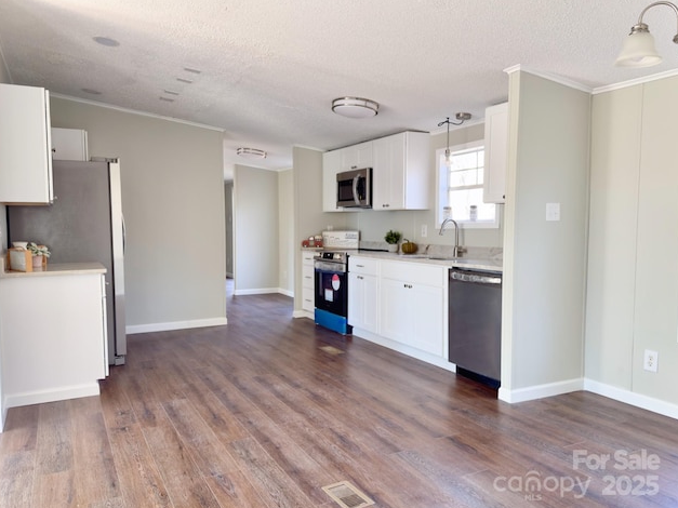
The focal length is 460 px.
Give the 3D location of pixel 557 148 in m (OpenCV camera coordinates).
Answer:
(1.50, -0.73, 3.18)

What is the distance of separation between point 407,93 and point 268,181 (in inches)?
192

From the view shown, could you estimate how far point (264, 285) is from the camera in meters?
8.22

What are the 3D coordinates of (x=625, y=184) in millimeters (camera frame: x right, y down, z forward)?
(1932, -470, 3114)

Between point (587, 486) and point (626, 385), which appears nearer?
point (587, 486)

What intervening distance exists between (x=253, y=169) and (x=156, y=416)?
5680 millimetres

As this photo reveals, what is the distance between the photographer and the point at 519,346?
3.11m

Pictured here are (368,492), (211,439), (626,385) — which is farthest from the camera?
(626,385)

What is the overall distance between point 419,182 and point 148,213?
301 centimetres

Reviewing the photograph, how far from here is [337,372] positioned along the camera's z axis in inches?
149

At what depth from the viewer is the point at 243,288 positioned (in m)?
8.04

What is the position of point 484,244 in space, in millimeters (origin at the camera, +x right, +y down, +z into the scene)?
(1338, -84, 4232)

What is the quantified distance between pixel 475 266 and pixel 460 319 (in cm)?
45

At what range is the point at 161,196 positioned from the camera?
5251 mm

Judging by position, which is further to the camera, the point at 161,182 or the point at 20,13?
the point at 161,182

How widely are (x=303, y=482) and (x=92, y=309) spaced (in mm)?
2041

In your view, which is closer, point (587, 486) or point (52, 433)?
point (587, 486)

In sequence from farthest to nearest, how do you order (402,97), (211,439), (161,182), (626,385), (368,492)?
1. (161,182)
2. (402,97)
3. (626,385)
4. (211,439)
5. (368,492)

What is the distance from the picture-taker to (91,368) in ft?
10.7

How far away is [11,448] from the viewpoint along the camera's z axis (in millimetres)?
2482

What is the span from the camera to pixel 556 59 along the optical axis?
2.82m

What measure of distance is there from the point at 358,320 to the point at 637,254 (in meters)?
2.67

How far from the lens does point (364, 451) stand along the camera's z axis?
245 centimetres
